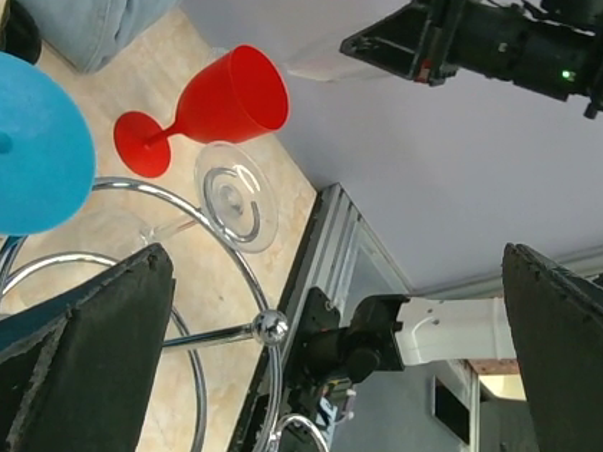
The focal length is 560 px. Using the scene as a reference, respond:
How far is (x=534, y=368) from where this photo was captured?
0.12 meters

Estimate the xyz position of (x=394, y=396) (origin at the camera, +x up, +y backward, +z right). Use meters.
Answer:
(-0.270, -0.903, 0.148)

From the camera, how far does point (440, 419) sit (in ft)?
3.28

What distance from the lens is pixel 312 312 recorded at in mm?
767

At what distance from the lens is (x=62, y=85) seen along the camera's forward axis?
541 millimetres

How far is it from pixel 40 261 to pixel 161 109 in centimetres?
39.0

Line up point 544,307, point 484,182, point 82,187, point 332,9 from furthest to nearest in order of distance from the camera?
point 484,182
point 332,9
point 82,187
point 544,307

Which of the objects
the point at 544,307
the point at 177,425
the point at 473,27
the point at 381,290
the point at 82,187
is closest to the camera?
the point at 544,307

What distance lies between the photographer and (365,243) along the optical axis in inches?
38.09

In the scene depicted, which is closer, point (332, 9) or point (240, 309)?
point (240, 309)

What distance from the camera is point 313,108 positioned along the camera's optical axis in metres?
0.85

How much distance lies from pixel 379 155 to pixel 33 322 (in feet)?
2.67

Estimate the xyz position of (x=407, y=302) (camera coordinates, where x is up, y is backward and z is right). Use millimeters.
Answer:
(-89, -665, 125)

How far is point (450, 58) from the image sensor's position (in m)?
0.46

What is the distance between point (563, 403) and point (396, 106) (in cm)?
74.2

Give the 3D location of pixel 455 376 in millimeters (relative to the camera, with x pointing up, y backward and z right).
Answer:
(-298, -1118, 307)

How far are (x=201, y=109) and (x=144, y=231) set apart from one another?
14.8 centimetres

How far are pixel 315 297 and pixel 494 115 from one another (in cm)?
36.4

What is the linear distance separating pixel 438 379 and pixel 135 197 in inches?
27.42

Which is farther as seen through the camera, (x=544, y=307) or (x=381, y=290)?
(x=381, y=290)

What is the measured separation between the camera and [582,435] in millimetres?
100

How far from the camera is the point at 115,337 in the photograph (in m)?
0.12
